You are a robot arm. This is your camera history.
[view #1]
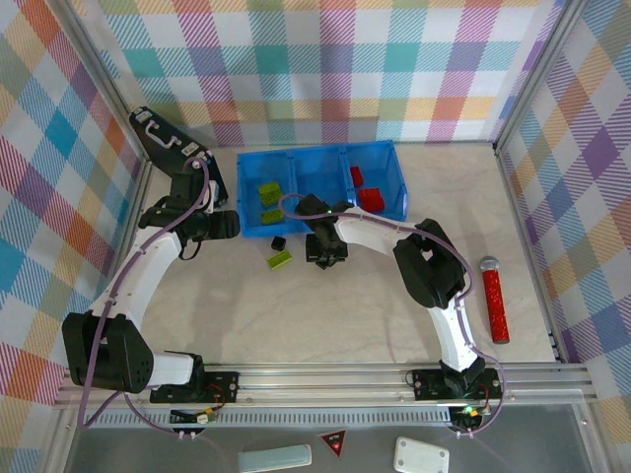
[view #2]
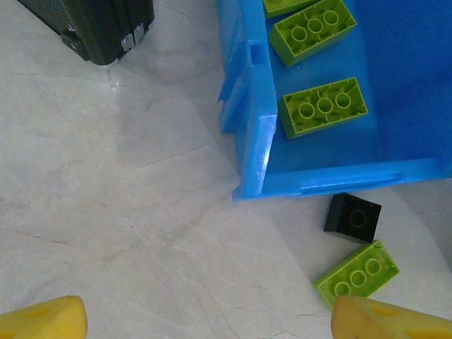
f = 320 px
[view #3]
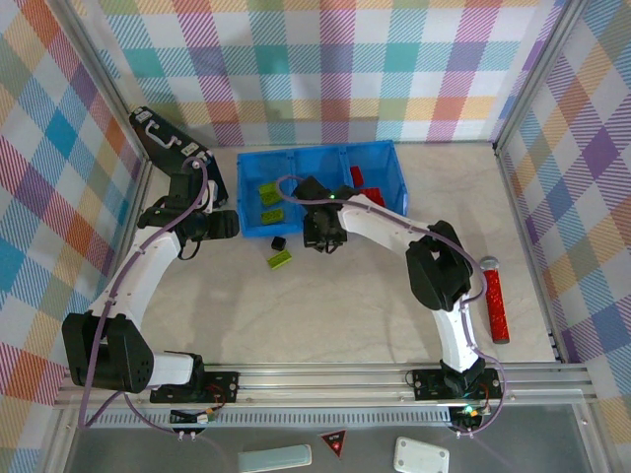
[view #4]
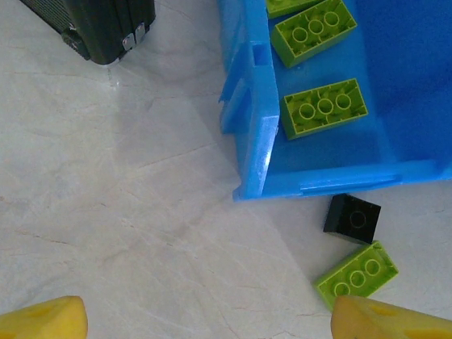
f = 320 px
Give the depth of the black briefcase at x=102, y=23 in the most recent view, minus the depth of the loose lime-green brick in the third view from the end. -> -5.5 centimetres
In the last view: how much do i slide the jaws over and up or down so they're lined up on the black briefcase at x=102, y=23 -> 6.6 centimetres left and 8.2 centimetres up
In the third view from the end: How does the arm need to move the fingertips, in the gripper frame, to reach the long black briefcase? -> 6.8 centimetres left, 8.2 centimetres up and 15.6 centimetres forward
